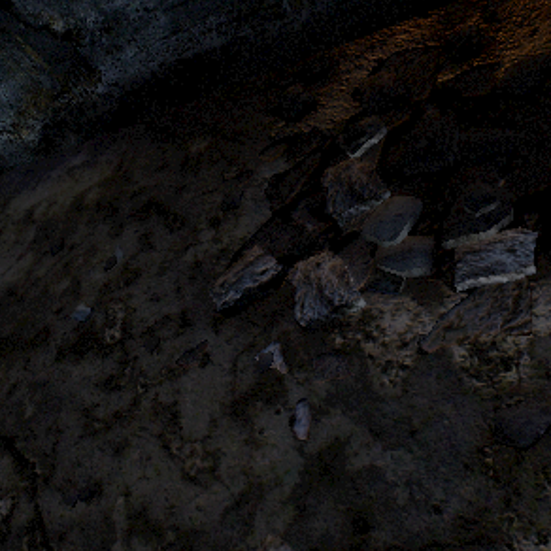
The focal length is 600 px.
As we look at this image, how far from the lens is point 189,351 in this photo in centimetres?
288

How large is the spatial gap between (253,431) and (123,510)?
672 mm

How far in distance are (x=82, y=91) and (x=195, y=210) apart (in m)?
1.74

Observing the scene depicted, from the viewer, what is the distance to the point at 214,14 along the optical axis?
13.2 feet

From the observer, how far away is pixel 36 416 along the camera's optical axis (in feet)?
10.2

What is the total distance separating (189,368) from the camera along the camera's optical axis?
2.82 m

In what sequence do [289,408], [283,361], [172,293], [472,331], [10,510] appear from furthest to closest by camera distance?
1. [172,293]
2. [10,510]
3. [283,361]
4. [289,408]
5. [472,331]

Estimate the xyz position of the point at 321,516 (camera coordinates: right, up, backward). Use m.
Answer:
(0.16, -0.85, -2.05)

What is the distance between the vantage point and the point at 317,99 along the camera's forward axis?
3.77 m

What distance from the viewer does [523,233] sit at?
2357 millimetres

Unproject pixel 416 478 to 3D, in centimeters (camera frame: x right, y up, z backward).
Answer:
(47, -69, -200)

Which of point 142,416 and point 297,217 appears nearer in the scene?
point 142,416

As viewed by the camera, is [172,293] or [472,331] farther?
[172,293]

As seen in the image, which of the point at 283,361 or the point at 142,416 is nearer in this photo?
the point at 283,361

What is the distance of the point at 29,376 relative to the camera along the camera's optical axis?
3.38 metres

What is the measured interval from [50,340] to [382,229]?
6.85 feet

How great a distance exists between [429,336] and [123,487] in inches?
56.9

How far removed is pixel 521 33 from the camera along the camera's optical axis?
3.25 meters

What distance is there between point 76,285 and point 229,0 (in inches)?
78.7

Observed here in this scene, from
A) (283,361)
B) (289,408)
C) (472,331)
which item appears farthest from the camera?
(283,361)

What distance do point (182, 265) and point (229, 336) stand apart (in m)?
0.70

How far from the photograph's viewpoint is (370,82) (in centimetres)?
344

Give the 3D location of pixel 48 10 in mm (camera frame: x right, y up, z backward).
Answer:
(-1544, 1749, -4186)
